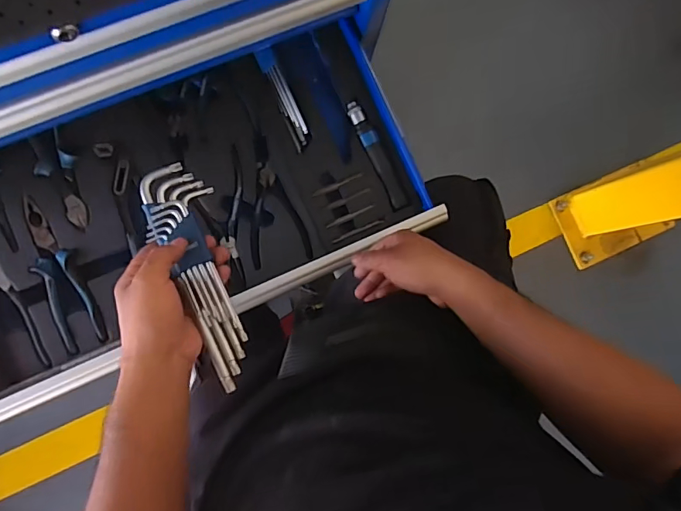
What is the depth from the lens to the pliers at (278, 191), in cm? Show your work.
Opposite edges: (256, 132), (310, 258)
Actual span parallel to the image plane ≈ 17.9 cm
Span in pixels = √((310 − 256)² + (258 − 132)²) = 137 px
Focal length ≈ 470 px
Distance = focal length × actual span ÷ span in pixels = 470 × 17.9 ÷ 137 = 61.4 cm
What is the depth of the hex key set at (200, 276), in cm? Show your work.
Opposite edges: (174, 163), (226, 392)
Actual span parallel to the image plane ≈ 22.9 cm
Span in pixels = √((226 − 174)² + (392 − 163)²) = 235 px
Distance = focal length × actual span ÷ span in pixels = 470 × 22.9 ÷ 235 = 45.8 cm
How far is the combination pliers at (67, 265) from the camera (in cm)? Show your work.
Opposite edges: (37, 205), (98, 340)
Actual span parallel to the image plane ≈ 18.0 cm
Span in pixels = √((98 − 37)² + (340 − 205)²) = 148 px
Distance = focal length × actual span ÷ span in pixels = 470 × 18.0 ÷ 148 = 57.2 cm
